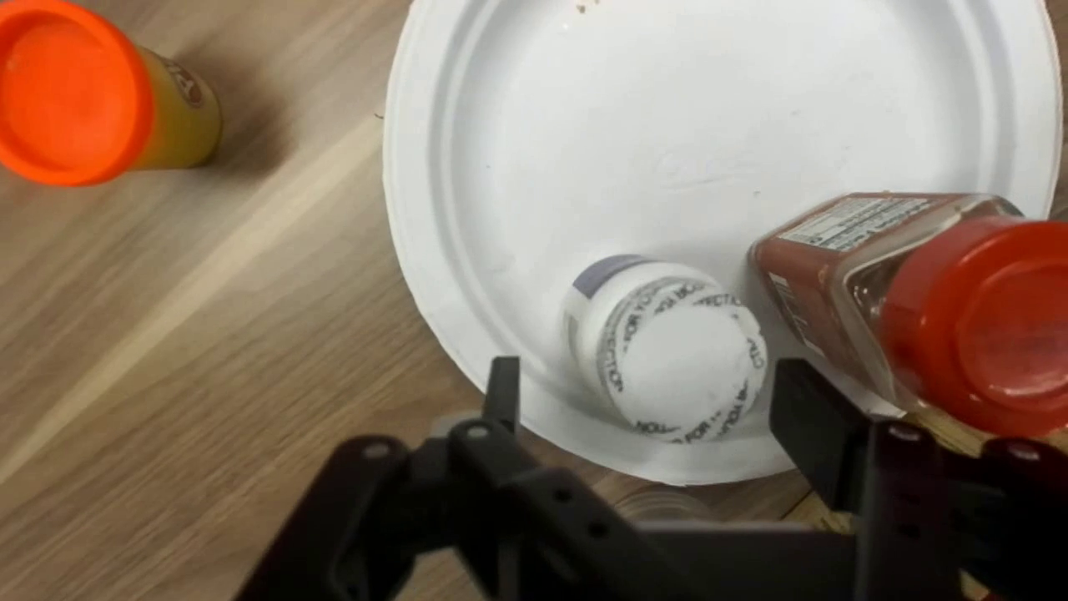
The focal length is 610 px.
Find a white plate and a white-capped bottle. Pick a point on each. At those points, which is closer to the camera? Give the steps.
White plate: pixel (709, 142), depth: about 21.7 cm
White-capped bottle: pixel (667, 351), depth: about 13.9 cm
Compare the depths: 13.9 < 21.7
Closer to the camera: white-capped bottle
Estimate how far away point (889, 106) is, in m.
0.21
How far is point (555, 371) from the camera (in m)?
0.22
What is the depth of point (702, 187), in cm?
22.0
